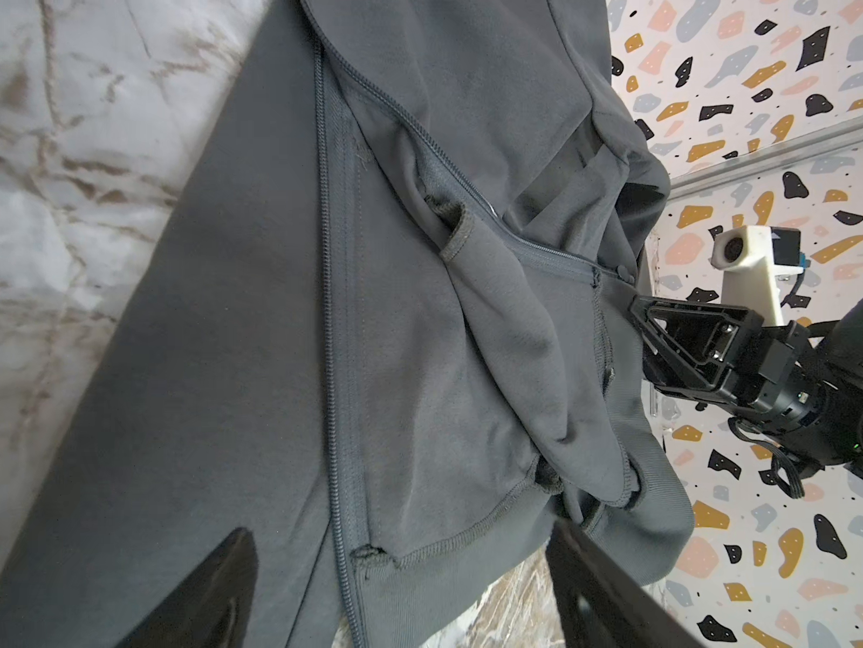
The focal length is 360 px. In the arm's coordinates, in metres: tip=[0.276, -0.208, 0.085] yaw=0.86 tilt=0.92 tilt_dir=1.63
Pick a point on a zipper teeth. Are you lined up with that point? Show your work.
Zipper teeth: pixel (320, 93)
Going straight down, the gripper lands at: (274, 496)
Error right in the picture ≈ 0.013 m
Error up in the picture ≈ 0.168 m
Picture right, in the arm's axes = (cos(yaw), sin(yaw)) = (cos(0.86), sin(0.86)) = (0.652, 0.758)
Picture up, in the arm's axes = (-sin(yaw), cos(yaw)) = (-0.758, 0.652)
Move = error right * picture right + error up * picture up = 0.013 * (0.652, 0.758) + 0.168 * (-0.758, 0.652) = (-0.119, 0.119) m
New position = tip + move = (0.276, -0.208) + (-0.119, 0.119) = (0.157, -0.089) m
Distance to move = sqrt((-0.119)^2 + 0.119^2) = 0.168 m
Lined up (within 0.02 m)? 0.168 >= 0.02, so no
